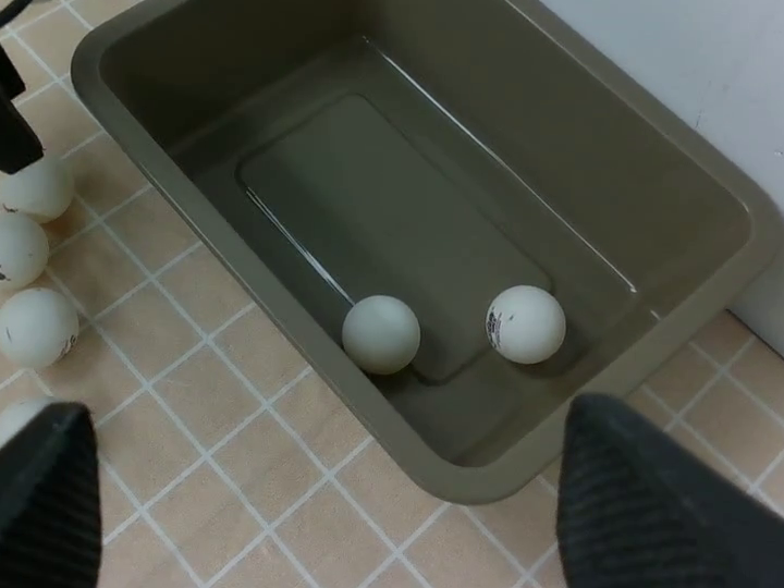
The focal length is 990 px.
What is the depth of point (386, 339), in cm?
48.9
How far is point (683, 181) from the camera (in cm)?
49.5
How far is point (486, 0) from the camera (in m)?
0.541
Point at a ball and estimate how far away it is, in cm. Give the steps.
Position in the image: (382, 322)
Endpoints: (381, 295), (381, 374)
Size in the image = 374 - 295 = 79 px
Actual size: about 3.9 cm
Depth = focal length * actual size / size in the image = 990 * 3.9 / 79 = 48.9 cm
